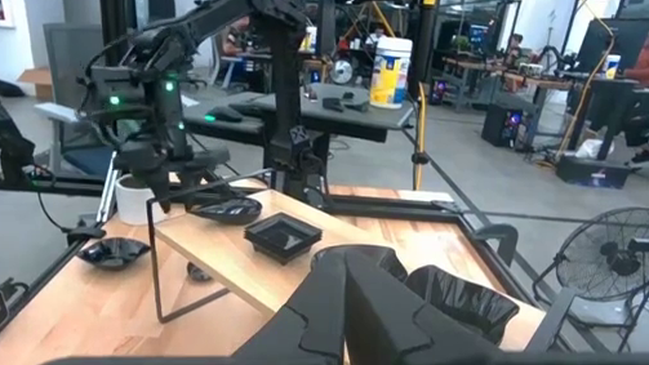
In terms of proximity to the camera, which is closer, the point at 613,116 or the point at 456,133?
the point at 613,116

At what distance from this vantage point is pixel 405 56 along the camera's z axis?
1.29 m

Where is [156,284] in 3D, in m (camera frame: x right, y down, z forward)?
(-0.213, 0.129, 0.516)

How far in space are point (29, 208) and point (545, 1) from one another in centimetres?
525.3

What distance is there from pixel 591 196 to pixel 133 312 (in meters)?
3.95

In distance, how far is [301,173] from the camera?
2.931 feet

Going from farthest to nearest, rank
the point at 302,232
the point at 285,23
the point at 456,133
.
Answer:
1. the point at 456,133
2. the point at 285,23
3. the point at 302,232

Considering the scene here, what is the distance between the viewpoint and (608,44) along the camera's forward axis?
12.001 feet

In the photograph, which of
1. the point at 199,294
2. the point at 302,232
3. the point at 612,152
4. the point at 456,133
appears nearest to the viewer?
the point at 302,232

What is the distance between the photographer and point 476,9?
16.619 ft

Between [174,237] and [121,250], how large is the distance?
24.7cm

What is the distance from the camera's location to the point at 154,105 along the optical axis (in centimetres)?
58.1

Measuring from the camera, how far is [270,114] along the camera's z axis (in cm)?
133.7

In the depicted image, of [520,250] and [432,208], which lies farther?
[520,250]

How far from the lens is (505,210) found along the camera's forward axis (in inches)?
123.97

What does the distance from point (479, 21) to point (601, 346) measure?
418.4 cm

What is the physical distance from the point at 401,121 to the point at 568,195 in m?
3.00

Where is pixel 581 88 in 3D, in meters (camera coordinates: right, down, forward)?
(2.228, -0.816, 3.754)

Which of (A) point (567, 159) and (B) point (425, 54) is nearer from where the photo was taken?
(B) point (425, 54)

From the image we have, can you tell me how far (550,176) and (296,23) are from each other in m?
3.95

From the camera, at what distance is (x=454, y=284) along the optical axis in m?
0.37

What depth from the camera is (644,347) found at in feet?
6.36

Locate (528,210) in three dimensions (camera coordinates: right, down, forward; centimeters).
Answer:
(152.3, 21.5, 319.3)
